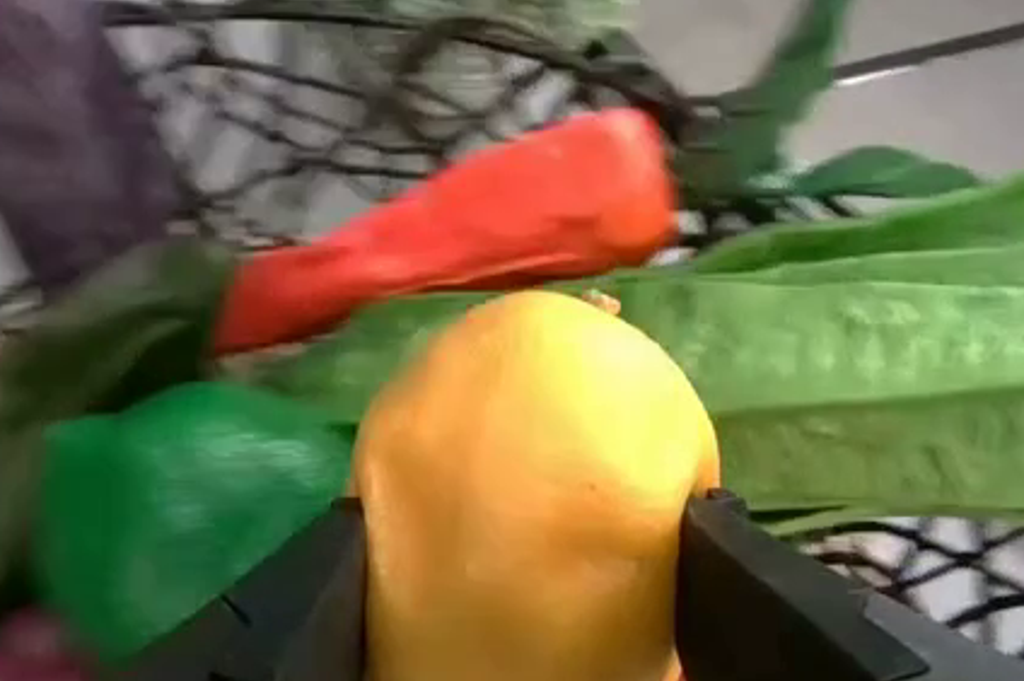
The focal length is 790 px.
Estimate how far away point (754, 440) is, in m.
0.142
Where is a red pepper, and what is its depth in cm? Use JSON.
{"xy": [549, 208], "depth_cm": 17.8}
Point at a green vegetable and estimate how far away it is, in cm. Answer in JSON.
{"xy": [189, 479], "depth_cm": 14.2}
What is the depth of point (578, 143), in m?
0.177
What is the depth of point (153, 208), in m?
0.184
